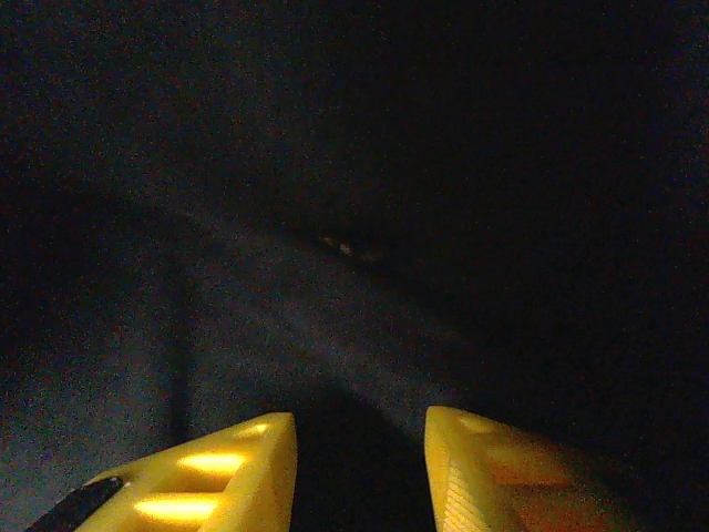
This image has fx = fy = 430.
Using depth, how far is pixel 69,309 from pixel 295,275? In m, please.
Around 0.065 metres.

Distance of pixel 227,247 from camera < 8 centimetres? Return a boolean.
false

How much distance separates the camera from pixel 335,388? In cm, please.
Looks like 12.1 centimetres.

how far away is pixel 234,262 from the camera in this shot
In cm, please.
It's 13.6 centimetres away.

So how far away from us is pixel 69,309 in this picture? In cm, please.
Around 12.2 centimetres.

